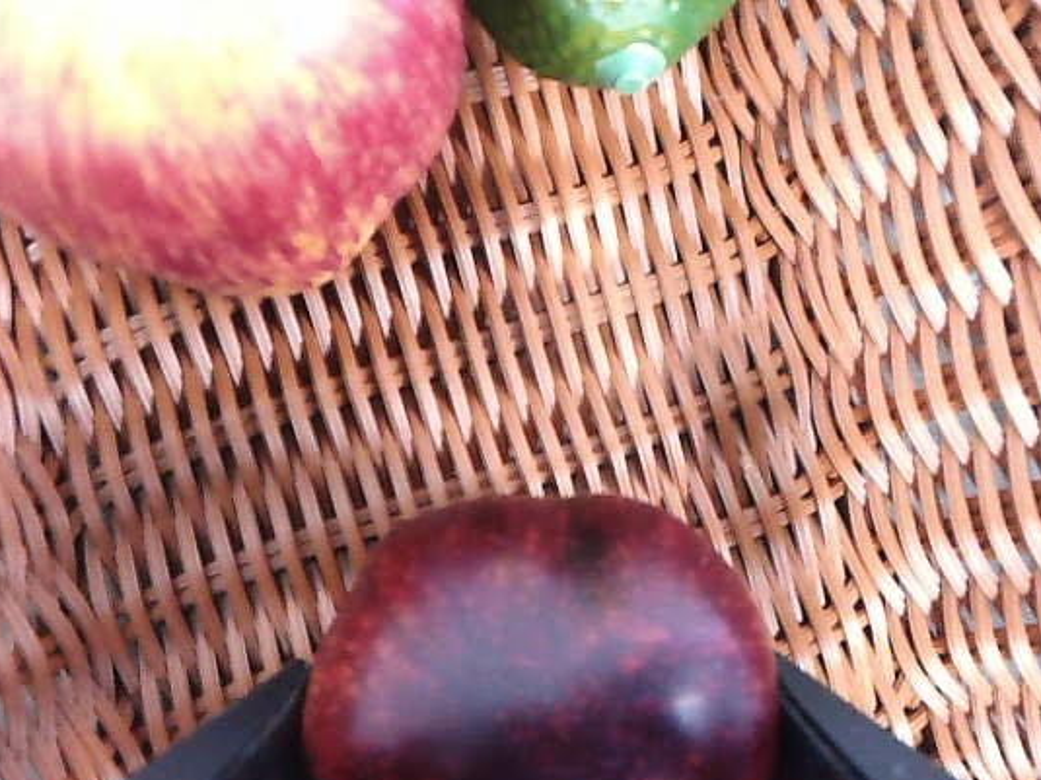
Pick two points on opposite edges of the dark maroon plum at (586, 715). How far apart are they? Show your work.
Real size: about 5.3 cm
Edges: (306, 715), (775, 715)
Apparent size = 775 - 306 = 469 px
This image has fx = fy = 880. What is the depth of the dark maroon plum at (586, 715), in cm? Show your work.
Distance from the camera = focal length * real size / apparent size = 880 * 5.3 / 469 = 9.9 cm
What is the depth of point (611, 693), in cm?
9.3
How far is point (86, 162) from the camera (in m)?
0.094
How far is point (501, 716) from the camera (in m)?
0.092
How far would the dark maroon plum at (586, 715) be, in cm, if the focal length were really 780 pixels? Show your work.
Distance from the camera = focal length * real size / apparent size = 780 * 5.3 / 469 = 8.8 cm
